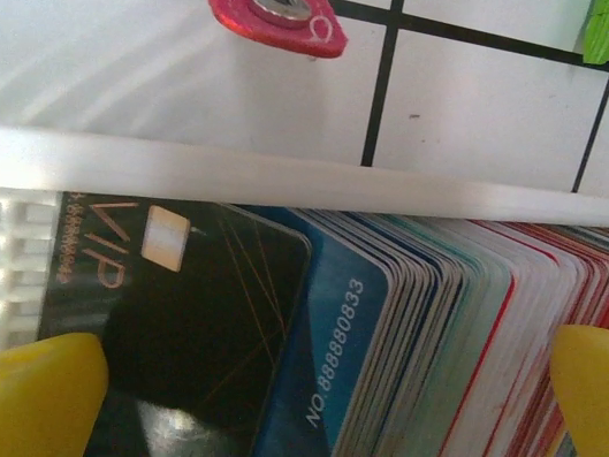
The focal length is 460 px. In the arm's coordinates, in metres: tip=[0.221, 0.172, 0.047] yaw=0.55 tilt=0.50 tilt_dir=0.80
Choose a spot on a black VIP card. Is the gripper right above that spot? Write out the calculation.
Black VIP card: at (165, 330)
Going straight down, the gripper lands at: (324, 353)
Offset right in the picture ≈ -0.029 m
Offset up in the picture ≈ 0.012 m
Picture right, in the arm's axes = (cos(yaw), sin(yaw)) = (cos(0.55), sin(0.55)) = (0.853, 0.523)
Picture up, in the arm's axes = (-sin(yaw), cos(yaw)) = (-0.523, 0.853)
Move = offset right · picture right + offset up · picture up = -0.029 · (0.853, 0.523) + 0.012 · (-0.523, 0.853) = (-0.031, -0.005) m
New position = tip + move = (0.221, 0.172) + (-0.031, -0.005) = (0.190, 0.167) m
Distance to move = √((-0.031)² + (-0.005)²) = 0.031 m
Lined up (within 0.02 m)? 0.031 ≥ 0.02, so no
